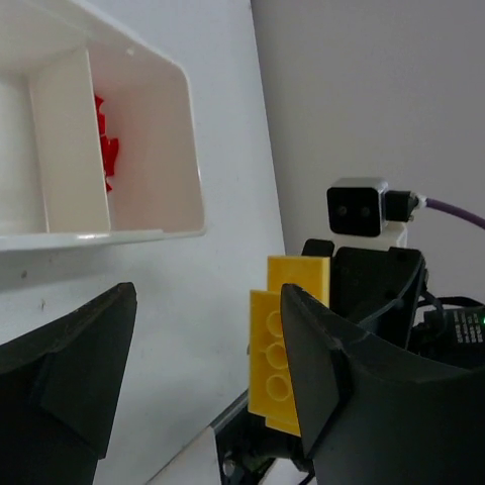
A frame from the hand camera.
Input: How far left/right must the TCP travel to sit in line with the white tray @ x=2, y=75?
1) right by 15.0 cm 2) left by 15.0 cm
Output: 2)
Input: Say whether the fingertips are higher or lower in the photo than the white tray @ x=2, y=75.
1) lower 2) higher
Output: 1)
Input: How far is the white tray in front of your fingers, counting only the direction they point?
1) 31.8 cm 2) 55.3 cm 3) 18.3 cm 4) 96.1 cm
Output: 3)
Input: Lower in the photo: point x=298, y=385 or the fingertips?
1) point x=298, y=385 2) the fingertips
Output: 1)
